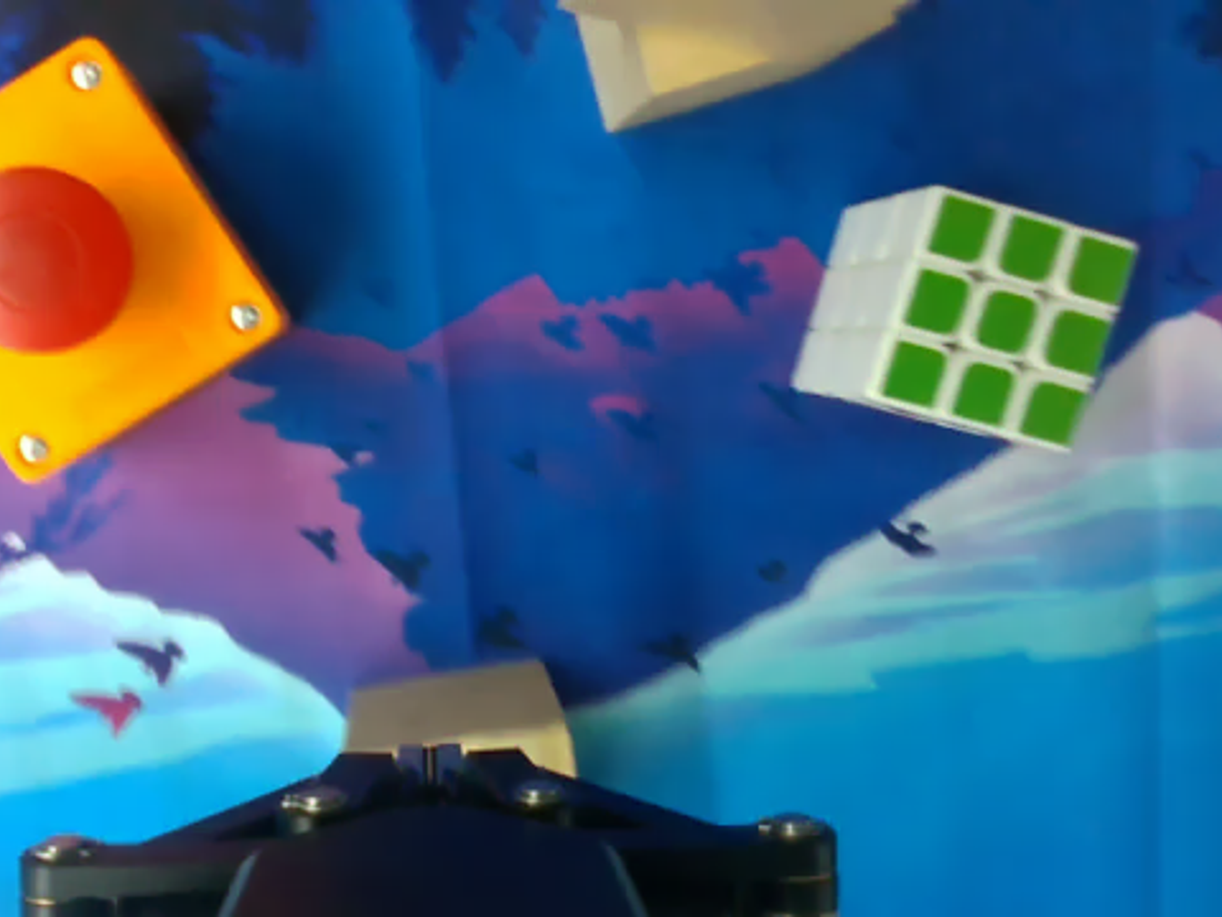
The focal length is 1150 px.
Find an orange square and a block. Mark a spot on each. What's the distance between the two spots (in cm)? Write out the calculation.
Orange square: pixel (54, 398), depth ≈ 26.8 cm
Block: pixel (971, 294), depth ≈ 28.6 cm
Difference in the image plane ≈ 22.3 cm
Depth difference = 28.6 − 26.8 = 1.8 cm
Straight-line distance = √(difference in the image plane² + depth difference²) = √(22.3² + 1.8²) = 22.4 cm
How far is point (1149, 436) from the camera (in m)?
0.351
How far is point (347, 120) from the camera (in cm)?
32.5
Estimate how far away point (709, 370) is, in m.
0.340
